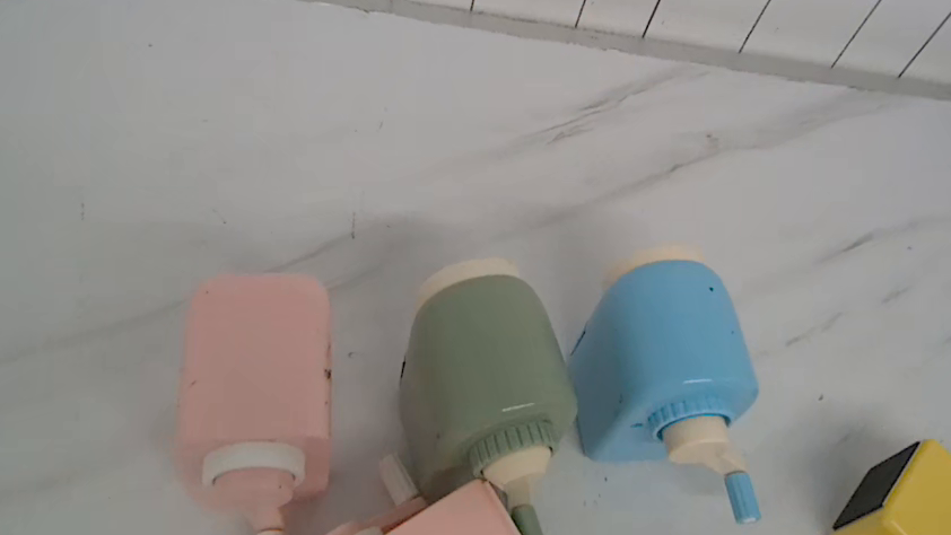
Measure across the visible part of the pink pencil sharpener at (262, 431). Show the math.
Actual span ≈ 5.0 cm
Opposite edges: (177, 431), (330, 431)
Span in the image = 330 - 177 = 153 px
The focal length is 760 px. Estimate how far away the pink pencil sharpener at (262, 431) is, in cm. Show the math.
Depth = focal length * actual span / span in the image = 760 * 5.0 / 153 = 24.8 cm
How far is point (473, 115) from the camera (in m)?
0.45
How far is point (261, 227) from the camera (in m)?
0.38
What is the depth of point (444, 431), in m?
0.28
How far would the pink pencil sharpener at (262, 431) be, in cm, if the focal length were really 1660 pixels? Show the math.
Depth = focal length * actual span / span in the image = 1660 * 5.0 / 153 = 54.2 cm
